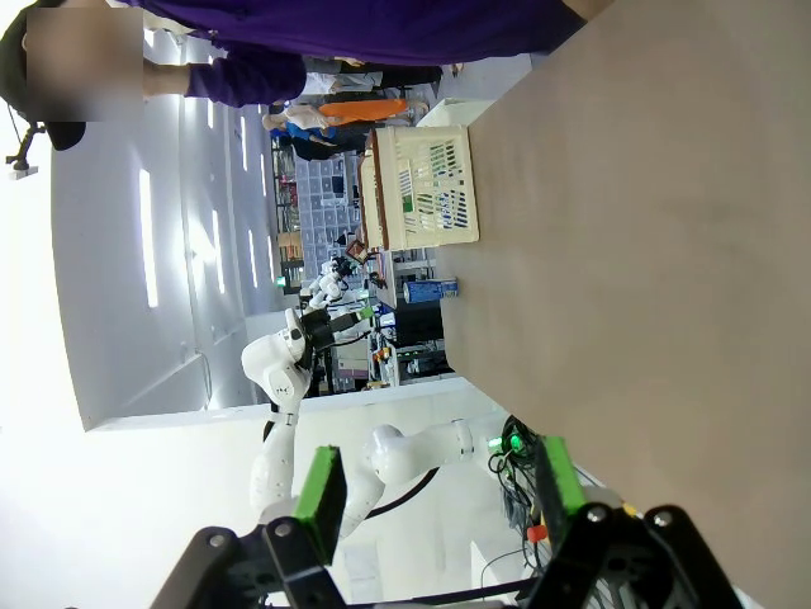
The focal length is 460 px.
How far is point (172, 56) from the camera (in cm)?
304.8
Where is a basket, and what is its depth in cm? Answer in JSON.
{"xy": [423, 168], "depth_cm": 85.0}
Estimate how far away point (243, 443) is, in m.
1.84
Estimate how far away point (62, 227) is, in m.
1.70
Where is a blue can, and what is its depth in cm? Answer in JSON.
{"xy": [440, 288], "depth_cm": 105.9}
